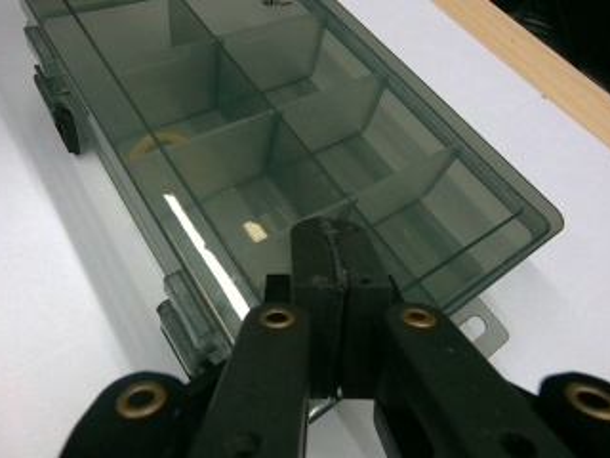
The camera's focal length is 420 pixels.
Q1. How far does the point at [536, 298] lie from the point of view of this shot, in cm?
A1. 19.4

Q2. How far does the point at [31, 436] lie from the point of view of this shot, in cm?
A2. 12.7

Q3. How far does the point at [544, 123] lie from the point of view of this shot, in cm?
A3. 26.6

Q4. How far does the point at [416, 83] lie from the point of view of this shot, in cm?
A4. 18.9

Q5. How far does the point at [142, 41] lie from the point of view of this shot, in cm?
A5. 21.0

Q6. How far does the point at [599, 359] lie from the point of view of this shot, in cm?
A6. 18.4

